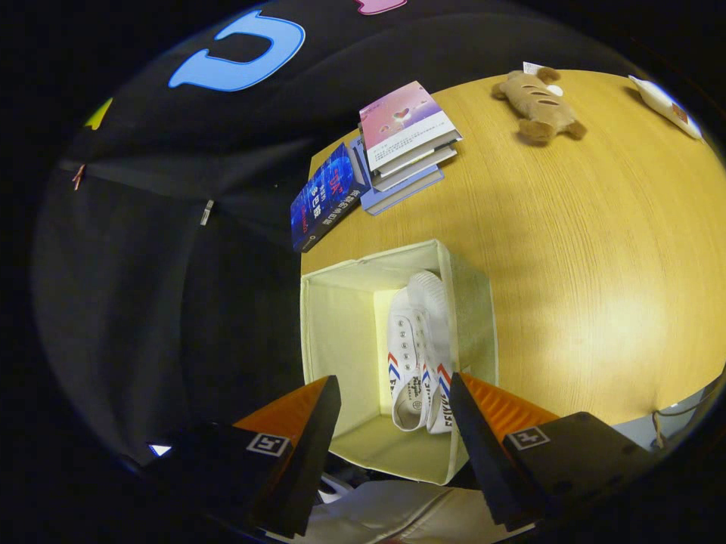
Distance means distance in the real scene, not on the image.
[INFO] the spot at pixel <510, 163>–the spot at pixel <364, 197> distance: 27.9 cm
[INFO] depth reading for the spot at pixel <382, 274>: 30.5 cm
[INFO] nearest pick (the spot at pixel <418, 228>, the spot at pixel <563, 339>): The spot at pixel <563, 339>
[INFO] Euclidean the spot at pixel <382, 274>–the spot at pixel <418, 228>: 16.0 cm
